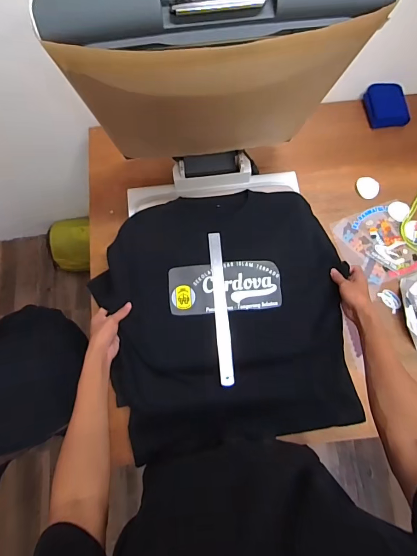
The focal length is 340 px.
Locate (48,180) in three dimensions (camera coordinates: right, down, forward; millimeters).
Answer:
(-866, -530, 1842)

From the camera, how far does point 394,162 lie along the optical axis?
93.3 cm

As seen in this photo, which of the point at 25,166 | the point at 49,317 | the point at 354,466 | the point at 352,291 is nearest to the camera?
the point at 352,291

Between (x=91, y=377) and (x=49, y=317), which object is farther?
(x=49, y=317)

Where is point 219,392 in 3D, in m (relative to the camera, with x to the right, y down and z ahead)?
(0.024, 0.259, 0.769)

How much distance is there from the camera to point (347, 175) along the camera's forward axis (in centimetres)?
93.1

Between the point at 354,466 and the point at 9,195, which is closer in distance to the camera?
the point at 354,466

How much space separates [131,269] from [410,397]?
22.62 inches

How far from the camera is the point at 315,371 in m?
0.728

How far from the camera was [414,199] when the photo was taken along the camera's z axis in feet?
2.949

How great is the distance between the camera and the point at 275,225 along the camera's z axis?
2.550 feet

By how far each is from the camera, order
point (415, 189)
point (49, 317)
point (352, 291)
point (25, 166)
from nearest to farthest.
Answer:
point (352, 291) < point (415, 189) < point (49, 317) < point (25, 166)

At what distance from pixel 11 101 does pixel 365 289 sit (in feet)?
5.968

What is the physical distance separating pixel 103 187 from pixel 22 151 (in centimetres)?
115.7

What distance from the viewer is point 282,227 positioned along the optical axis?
30.60 inches

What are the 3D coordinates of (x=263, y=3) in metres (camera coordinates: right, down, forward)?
(0.063, -0.312, 0.387)

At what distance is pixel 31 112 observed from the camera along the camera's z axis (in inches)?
66.78

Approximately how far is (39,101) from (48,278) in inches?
34.60

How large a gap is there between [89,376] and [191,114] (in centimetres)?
53.2

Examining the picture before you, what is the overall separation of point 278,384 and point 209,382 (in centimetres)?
15.3

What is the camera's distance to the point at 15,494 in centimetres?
143.1

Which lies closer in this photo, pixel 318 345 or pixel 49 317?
pixel 318 345

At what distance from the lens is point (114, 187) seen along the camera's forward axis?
91.5 centimetres
